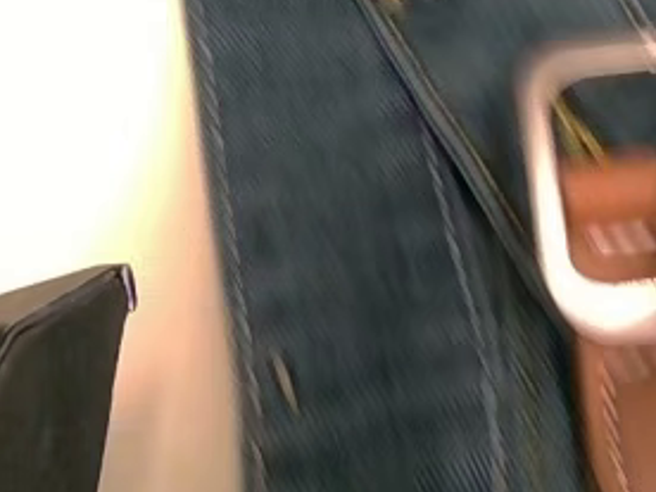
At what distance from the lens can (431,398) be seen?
134 millimetres

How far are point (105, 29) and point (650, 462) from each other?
0.410 feet

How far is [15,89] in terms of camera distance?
7.06 inches

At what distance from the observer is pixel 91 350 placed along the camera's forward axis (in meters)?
0.092

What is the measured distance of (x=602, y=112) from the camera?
138 mm

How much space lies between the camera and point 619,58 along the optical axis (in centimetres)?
14.0

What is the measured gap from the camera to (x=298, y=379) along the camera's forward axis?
0.139m

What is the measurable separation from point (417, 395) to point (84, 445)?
0.057 m

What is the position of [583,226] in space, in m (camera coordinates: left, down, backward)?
(-0.036, -0.003, -0.127)

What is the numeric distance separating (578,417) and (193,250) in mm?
71

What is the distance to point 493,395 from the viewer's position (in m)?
0.132

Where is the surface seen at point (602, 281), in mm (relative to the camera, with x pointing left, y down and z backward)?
(-38, 5, -124)

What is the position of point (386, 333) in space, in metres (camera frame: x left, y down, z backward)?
(-0.009, 0.013, -0.139)

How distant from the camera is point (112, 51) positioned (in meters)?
0.178

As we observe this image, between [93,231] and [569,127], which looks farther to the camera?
[93,231]

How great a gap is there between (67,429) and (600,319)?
70 millimetres

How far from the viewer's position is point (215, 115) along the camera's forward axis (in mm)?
159

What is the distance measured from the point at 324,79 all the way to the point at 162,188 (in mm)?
35
